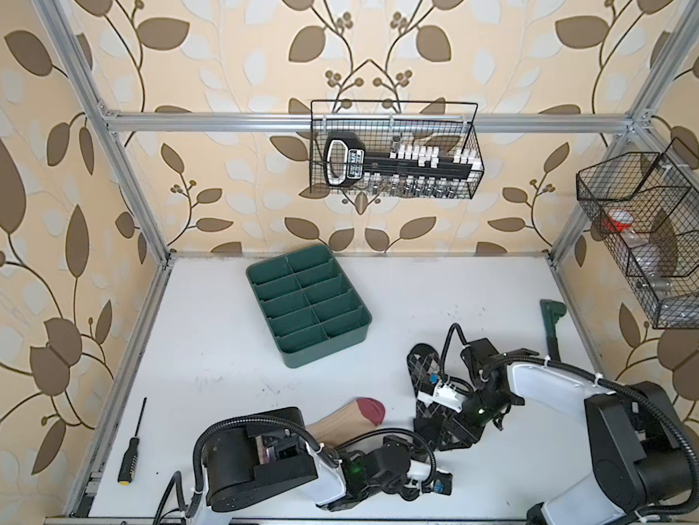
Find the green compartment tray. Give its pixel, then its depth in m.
(313, 304), 1.028 m
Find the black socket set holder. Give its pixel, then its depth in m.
(347, 161), 0.849 m
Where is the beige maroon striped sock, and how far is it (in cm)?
(358, 416), 90.1 cm
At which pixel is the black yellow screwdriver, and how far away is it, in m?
(129, 462), 0.833 m
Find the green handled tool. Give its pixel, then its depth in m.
(552, 310), 1.071 m
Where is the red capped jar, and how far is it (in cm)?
(619, 220), 82.1 cm
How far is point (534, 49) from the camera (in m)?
0.827
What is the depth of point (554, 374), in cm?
60.3
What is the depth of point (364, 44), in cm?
82.5
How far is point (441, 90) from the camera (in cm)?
89.1
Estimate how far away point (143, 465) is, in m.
0.853
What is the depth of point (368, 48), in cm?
83.6
